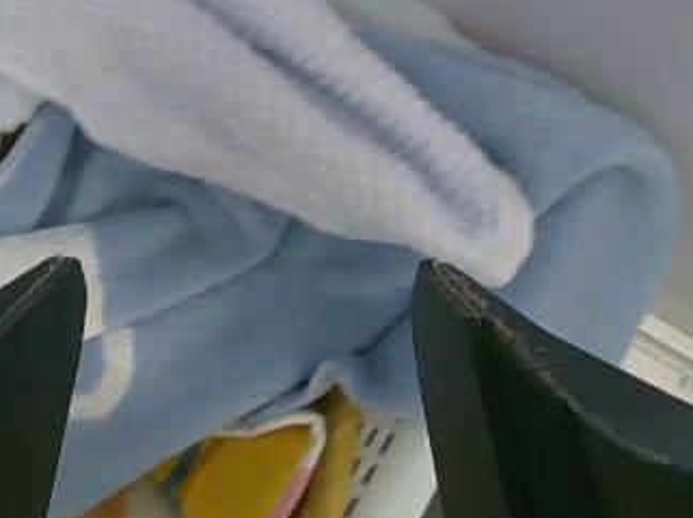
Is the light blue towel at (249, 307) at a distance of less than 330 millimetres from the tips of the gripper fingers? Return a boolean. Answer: True
